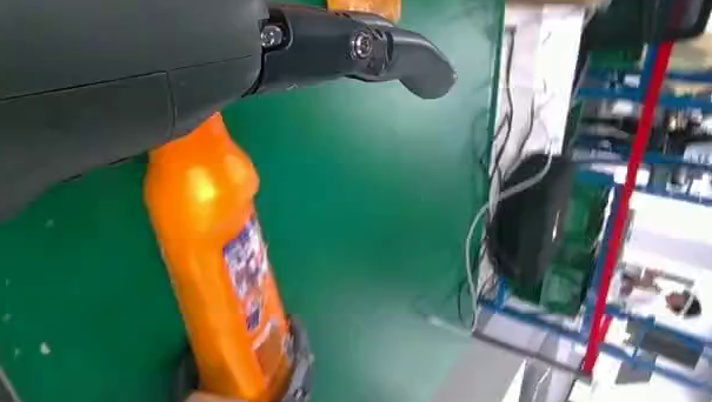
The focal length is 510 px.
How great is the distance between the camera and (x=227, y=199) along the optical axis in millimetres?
340

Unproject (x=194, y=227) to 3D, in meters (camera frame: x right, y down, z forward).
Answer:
(-0.107, 0.018, 0.333)

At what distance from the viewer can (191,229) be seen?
13.10 inches

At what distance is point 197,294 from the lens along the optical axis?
0.361 m

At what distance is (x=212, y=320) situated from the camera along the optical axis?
371 mm

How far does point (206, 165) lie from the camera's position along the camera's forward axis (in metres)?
0.330

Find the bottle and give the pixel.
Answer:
(218, 273)

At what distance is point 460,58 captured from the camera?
0.709 metres

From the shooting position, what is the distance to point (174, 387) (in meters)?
0.420

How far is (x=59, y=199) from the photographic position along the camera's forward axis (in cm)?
30.3
